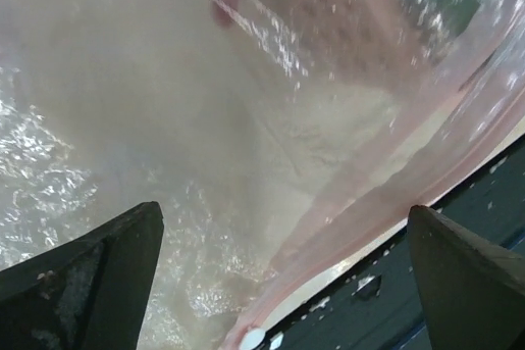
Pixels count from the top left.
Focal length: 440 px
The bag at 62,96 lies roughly 105 millimeters from the fingertips.
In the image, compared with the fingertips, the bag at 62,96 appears higher.
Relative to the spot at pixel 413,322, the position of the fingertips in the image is higher.
